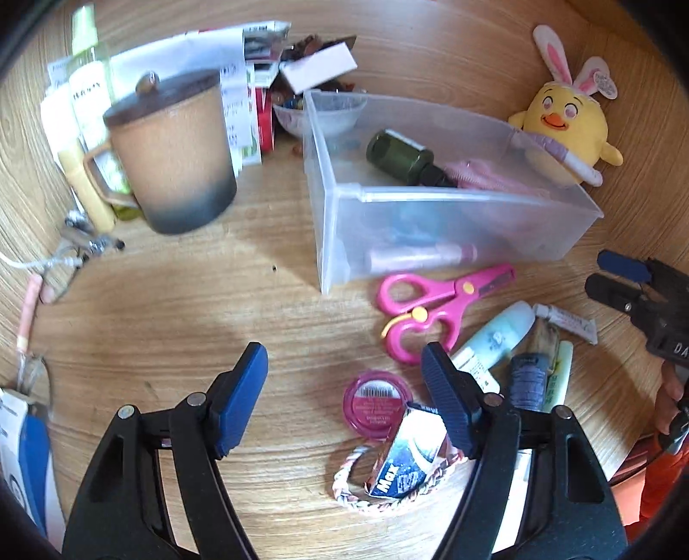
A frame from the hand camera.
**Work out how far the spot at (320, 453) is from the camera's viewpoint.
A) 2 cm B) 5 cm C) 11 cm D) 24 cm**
C

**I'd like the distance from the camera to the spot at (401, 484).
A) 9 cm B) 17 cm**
A

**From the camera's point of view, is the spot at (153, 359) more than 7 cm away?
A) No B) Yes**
B

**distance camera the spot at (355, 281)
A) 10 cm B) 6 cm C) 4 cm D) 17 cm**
D

